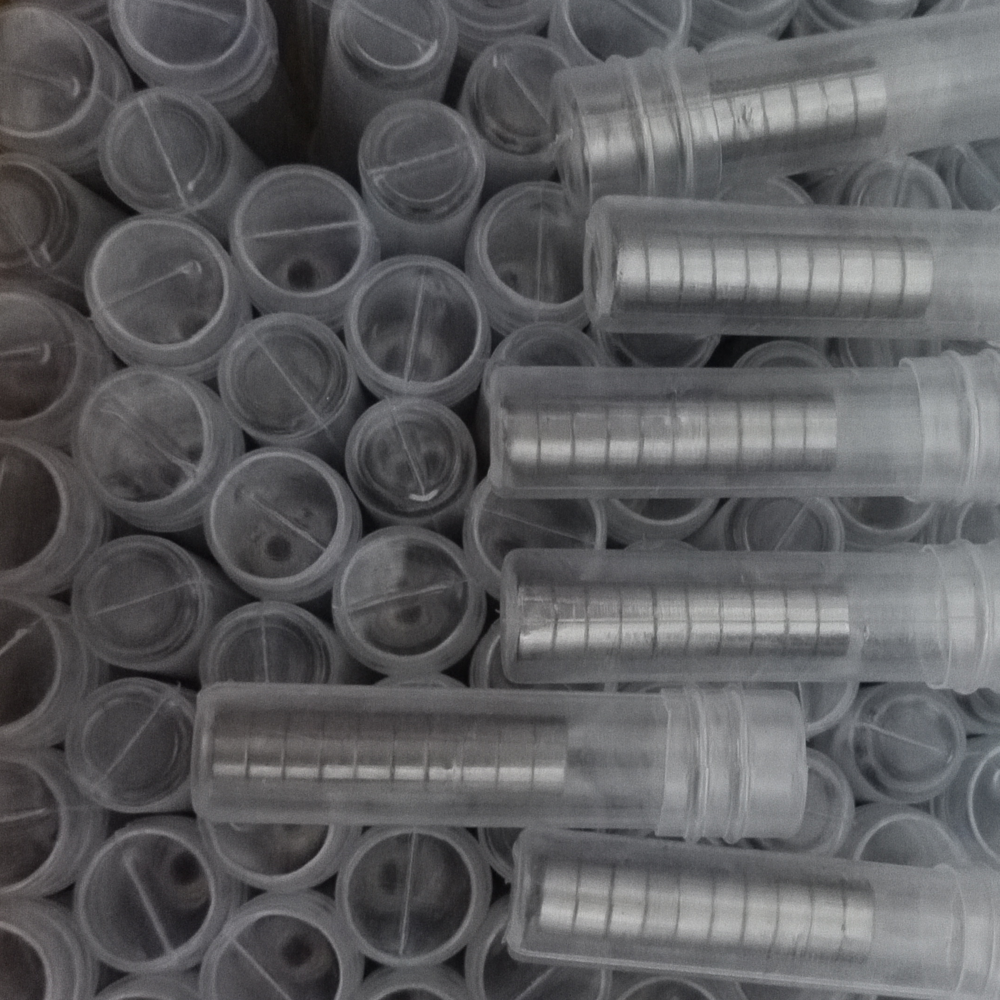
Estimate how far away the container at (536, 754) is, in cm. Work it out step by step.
Endpoints: (191, 762), (804, 769)
Actual size ≈ 8.9 cm
Size in pixels = √((804 − 191)² + (769 − 762)²) = 613 px
Focal length ≈ 1570 px
Distance from the camera = focal length × actual size ÷ size in pixels = 1570 × 8.9 ÷ 613 = 22.8 cm
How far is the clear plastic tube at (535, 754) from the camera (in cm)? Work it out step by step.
Endpoints: (191, 762), (807, 770)
Actual size ≈ 8.9 cm
Size in pixels = √((807 − 191)² + (770 − 762)²) = 616 px
Distance from the camera = focal length × actual size ÷ size in pixels = 1570 × 8.9 ÷ 616 = 22.7 cm
